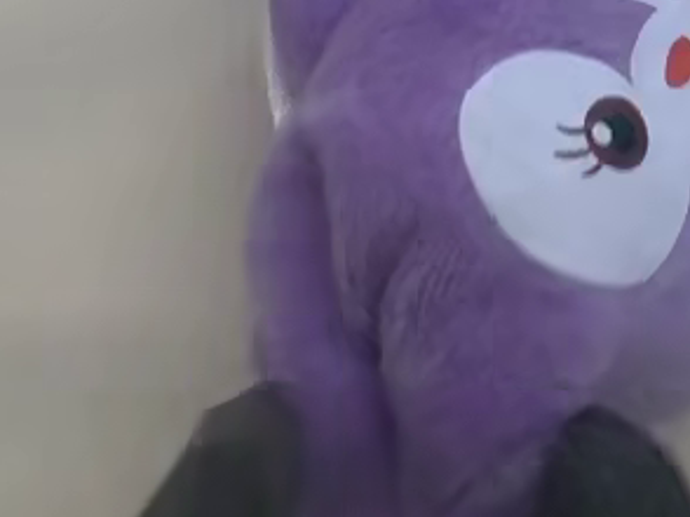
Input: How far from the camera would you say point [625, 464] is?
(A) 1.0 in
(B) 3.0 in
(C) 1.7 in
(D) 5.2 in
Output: (B) 3.0 in
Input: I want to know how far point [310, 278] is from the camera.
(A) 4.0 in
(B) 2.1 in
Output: (A) 4.0 in
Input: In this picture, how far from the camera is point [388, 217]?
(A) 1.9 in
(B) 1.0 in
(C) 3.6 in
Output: (C) 3.6 in
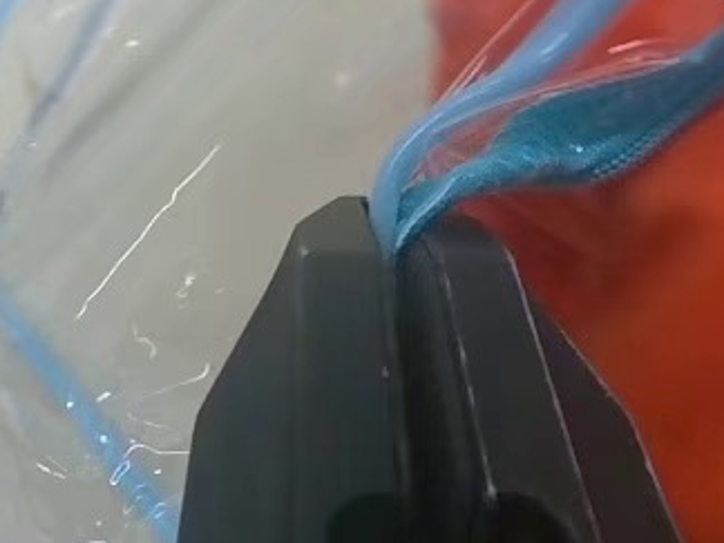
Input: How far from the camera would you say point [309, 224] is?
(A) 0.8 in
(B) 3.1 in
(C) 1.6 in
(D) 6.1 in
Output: (B) 3.1 in
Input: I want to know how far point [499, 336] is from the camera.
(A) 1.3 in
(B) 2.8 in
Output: (B) 2.8 in
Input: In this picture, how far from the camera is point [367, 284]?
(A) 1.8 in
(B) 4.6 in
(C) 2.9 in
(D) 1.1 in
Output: (C) 2.9 in
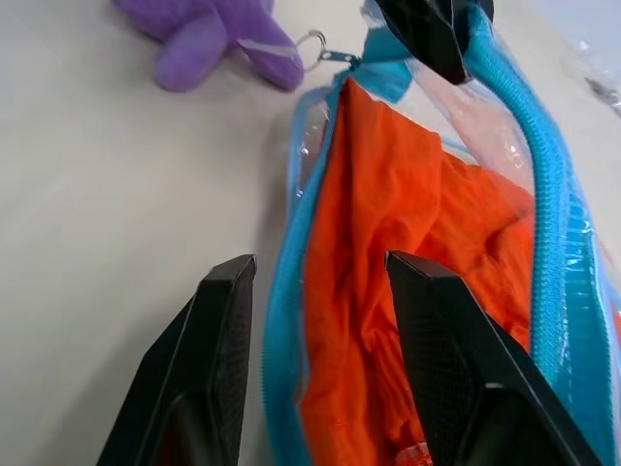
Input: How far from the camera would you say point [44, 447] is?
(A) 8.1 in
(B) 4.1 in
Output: (B) 4.1 in
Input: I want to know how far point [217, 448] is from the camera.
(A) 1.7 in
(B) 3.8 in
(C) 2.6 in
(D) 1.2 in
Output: (C) 2.6 in
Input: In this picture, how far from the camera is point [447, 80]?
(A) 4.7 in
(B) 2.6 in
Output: (A) 4.7 in
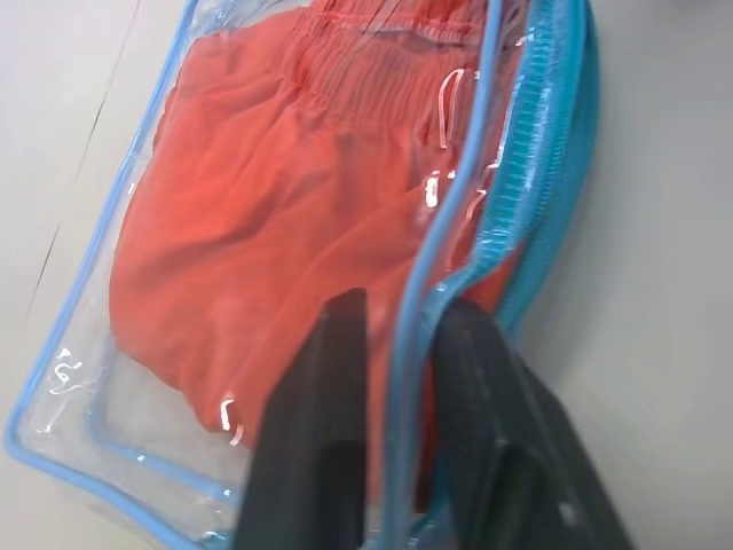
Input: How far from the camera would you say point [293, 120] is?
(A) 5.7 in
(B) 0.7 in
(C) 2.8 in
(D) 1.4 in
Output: (A) 5.7 in
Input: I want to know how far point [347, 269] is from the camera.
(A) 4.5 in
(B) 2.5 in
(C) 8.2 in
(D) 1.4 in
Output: (A) 4.5 in
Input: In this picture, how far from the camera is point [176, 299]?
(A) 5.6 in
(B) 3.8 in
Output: (A) 5.6 in
